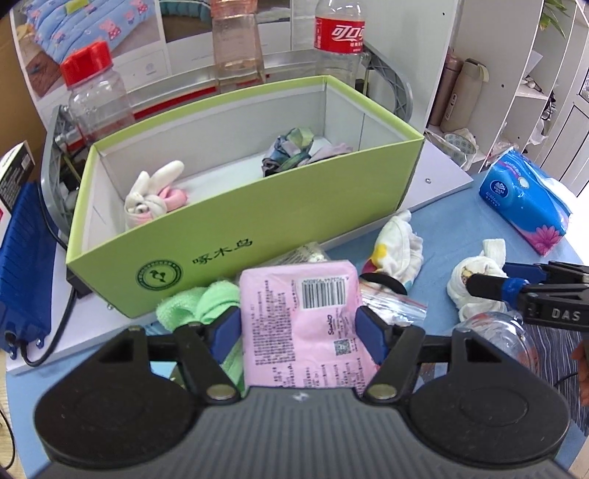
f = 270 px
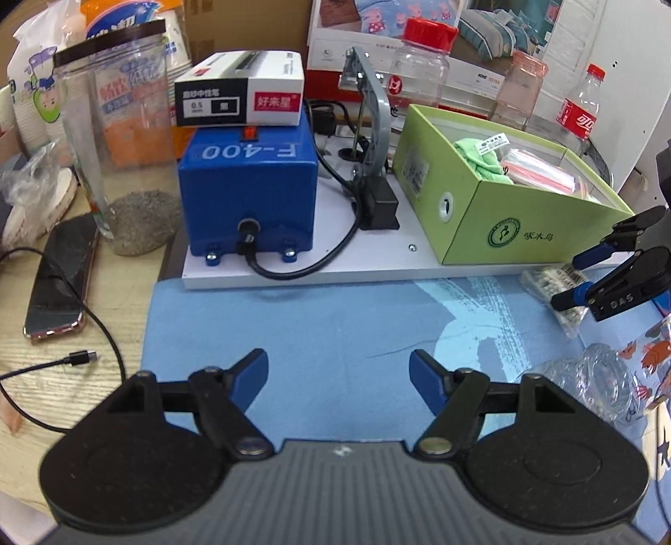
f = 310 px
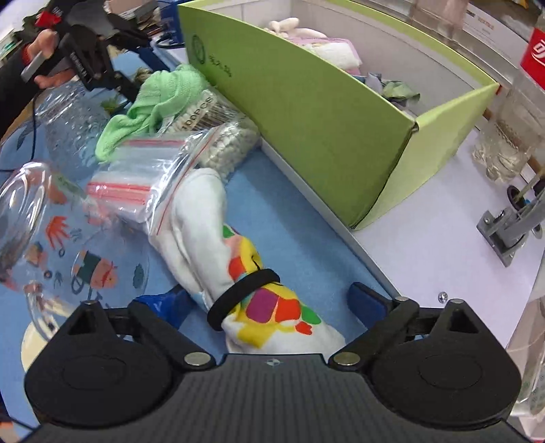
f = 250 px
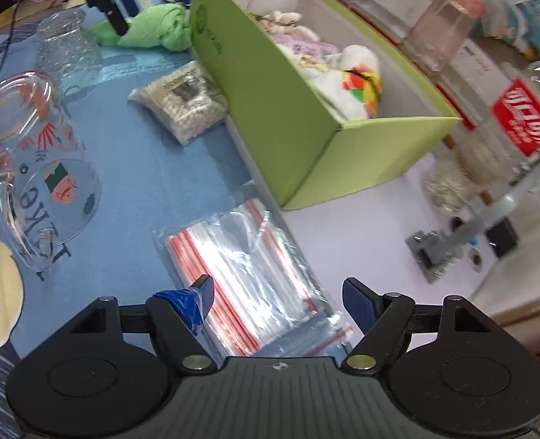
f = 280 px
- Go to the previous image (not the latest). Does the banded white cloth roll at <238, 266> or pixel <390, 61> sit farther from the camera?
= pixel <390, 61>
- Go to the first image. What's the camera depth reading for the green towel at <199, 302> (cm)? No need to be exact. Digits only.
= 18
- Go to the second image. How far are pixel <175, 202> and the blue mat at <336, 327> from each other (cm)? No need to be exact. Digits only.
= 18
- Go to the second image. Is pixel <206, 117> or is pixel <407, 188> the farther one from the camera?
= pixel <407, 188>
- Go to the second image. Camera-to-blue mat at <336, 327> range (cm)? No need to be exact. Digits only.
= 22
